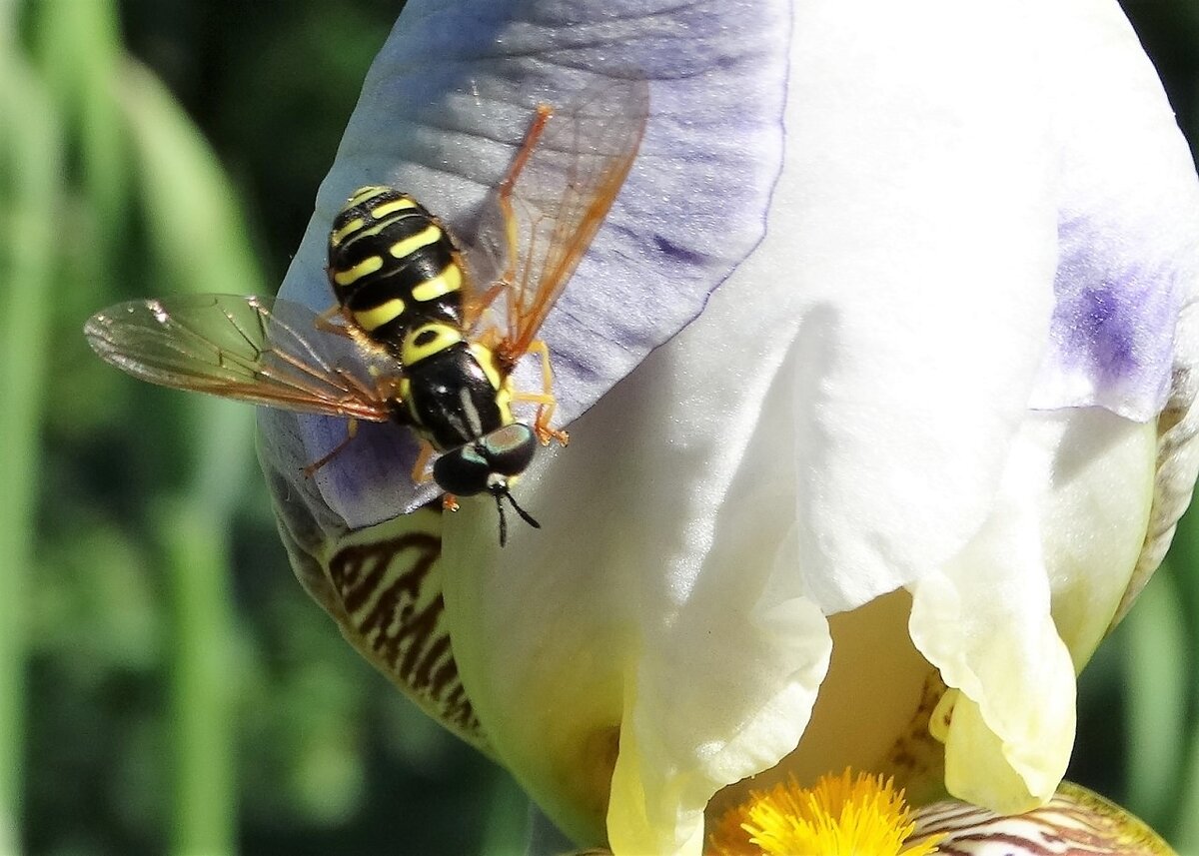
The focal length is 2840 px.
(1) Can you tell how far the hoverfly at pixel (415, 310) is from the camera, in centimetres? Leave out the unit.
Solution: 11.1
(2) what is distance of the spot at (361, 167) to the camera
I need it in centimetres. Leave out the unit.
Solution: 10.9
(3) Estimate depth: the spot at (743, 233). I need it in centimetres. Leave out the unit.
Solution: 10.1
